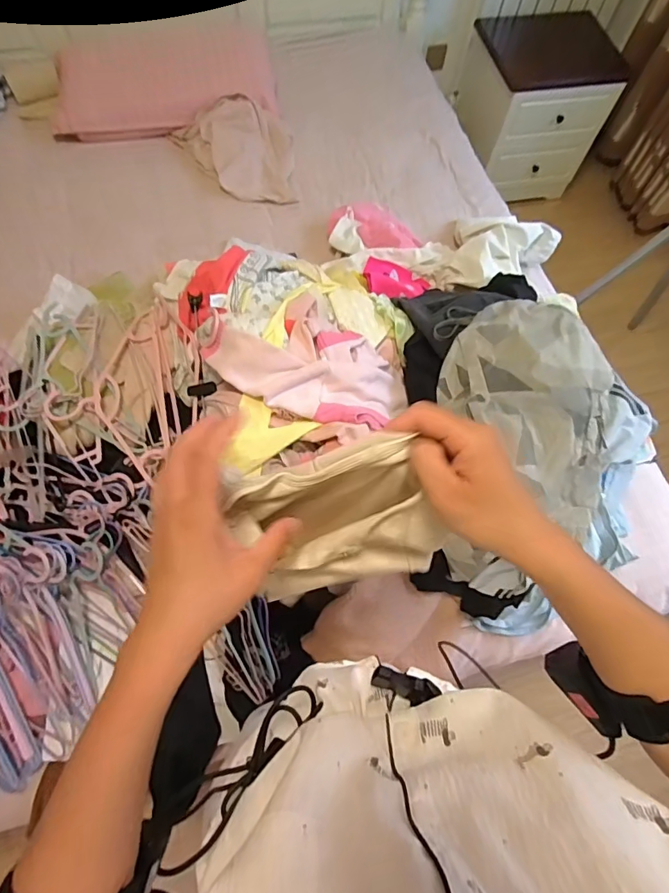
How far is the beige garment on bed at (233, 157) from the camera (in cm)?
137.1
